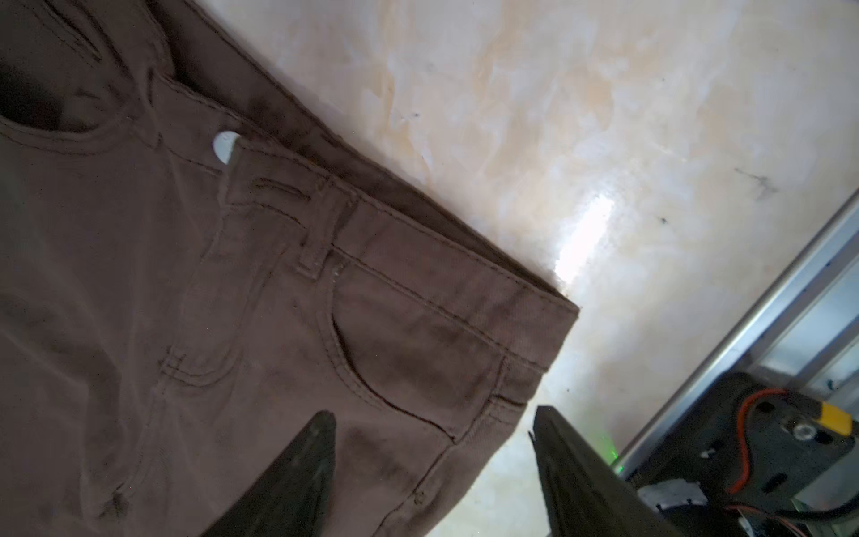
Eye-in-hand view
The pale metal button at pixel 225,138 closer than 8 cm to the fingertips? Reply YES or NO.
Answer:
NO
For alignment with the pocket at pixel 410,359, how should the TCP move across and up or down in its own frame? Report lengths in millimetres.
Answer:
left by 14; down by 36
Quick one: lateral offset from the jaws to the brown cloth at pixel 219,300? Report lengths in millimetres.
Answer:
left by 133
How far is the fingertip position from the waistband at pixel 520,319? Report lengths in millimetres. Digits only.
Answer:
85
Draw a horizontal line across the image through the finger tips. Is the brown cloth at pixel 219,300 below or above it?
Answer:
above
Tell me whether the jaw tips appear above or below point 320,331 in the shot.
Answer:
below
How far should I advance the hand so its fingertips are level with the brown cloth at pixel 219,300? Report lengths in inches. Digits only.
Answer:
3.7
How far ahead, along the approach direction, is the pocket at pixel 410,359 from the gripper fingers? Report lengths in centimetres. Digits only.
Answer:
7.1
